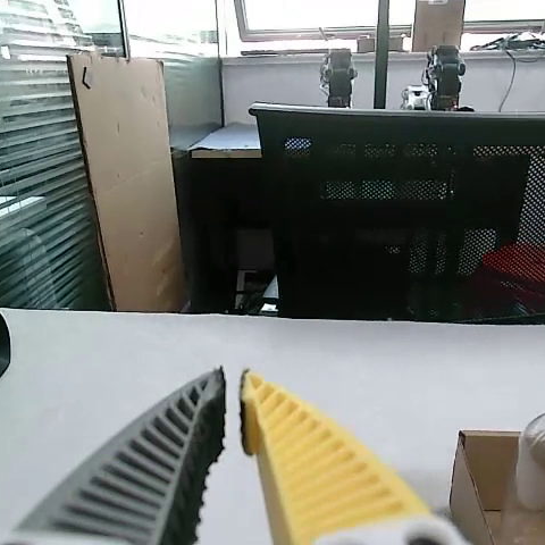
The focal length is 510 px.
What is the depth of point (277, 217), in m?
0.673
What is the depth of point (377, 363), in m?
0.406
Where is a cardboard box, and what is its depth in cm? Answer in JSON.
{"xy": [439, 17], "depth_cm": 155.2}
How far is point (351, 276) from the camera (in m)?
0.699
